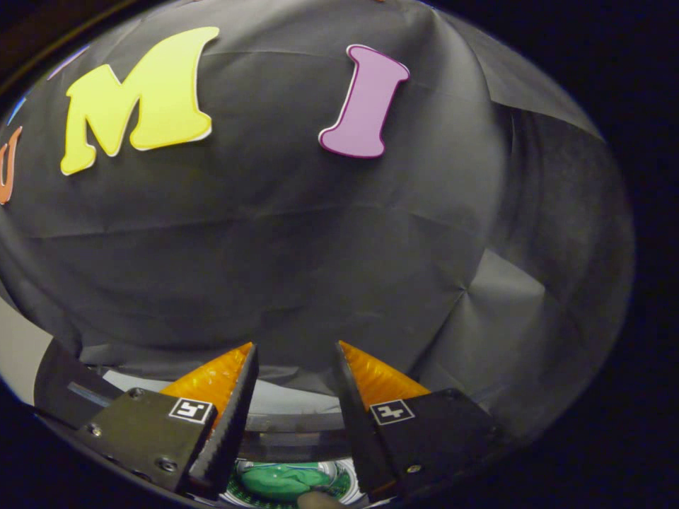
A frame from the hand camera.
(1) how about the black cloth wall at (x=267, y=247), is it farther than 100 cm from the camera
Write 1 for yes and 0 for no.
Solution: 0
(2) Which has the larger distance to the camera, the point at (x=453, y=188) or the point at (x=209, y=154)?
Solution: The point at (x=453, y=188).
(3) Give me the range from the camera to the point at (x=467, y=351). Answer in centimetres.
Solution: 53.8 cm.
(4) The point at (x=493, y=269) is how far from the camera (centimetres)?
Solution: 51.4 cm.
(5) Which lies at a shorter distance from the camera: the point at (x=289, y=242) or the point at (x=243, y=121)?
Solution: The point at (x=243, y=121).
